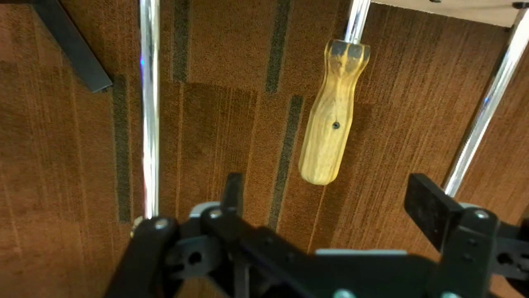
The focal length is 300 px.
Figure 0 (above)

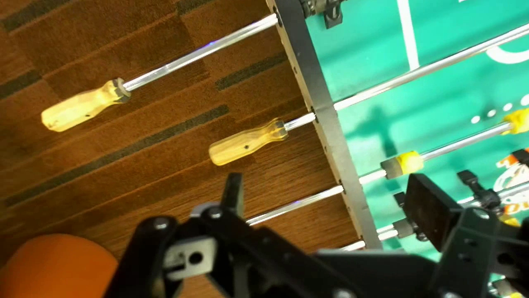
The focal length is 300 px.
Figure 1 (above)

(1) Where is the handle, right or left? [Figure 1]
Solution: Left.
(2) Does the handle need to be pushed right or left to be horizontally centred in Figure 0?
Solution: Left.
